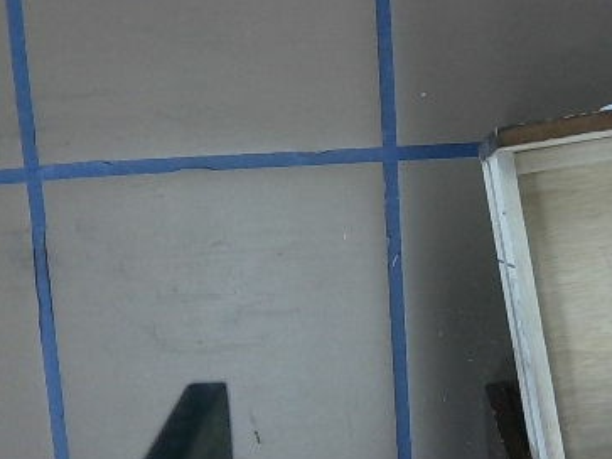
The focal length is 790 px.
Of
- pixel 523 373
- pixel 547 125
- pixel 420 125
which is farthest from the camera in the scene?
pixel 420 125

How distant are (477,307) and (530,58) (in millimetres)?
174

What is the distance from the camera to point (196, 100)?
0.536 meters

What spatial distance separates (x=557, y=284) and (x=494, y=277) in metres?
0.117

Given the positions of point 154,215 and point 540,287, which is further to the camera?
point 154,215

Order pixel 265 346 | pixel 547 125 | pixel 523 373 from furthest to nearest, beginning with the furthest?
pixel 265 346, pixel 523 373, pixel 547 125

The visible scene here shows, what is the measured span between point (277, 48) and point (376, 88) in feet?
0.233

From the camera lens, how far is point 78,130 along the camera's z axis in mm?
548

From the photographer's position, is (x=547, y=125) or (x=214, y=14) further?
(x=214, y=14)

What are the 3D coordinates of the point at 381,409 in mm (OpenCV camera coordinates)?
(53, 126, 555)

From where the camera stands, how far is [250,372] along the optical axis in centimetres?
56.1

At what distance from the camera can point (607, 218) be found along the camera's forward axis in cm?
41.3

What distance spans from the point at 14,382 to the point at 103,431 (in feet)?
0.228

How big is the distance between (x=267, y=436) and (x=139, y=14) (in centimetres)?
30.0

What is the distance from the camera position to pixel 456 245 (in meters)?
0.532

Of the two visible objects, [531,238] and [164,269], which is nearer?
[531,238]

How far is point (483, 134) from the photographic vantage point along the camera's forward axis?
0.519 meters

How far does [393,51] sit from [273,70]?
8.0cm

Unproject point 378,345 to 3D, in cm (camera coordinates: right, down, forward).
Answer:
(5.0, 8.0, 54.8)

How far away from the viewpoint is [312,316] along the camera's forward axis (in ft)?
1.805

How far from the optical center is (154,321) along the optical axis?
0.562m

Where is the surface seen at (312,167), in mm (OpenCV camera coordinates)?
(5, -42, 535)

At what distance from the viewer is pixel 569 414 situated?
1.359 ft
